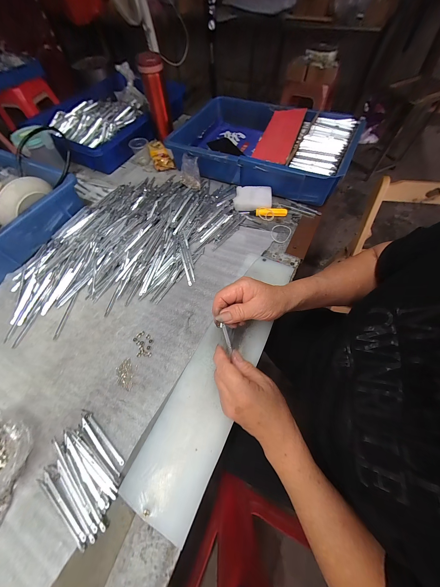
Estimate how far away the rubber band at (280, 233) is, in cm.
44.7
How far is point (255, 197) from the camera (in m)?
0.471
